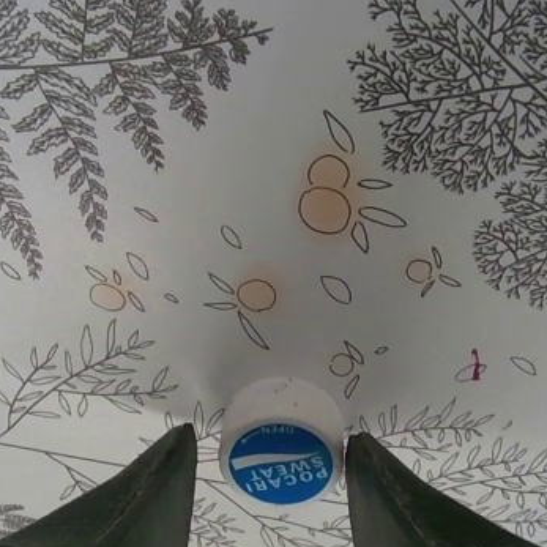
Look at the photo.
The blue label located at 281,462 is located 0.008 m from the end effector's fingertips.
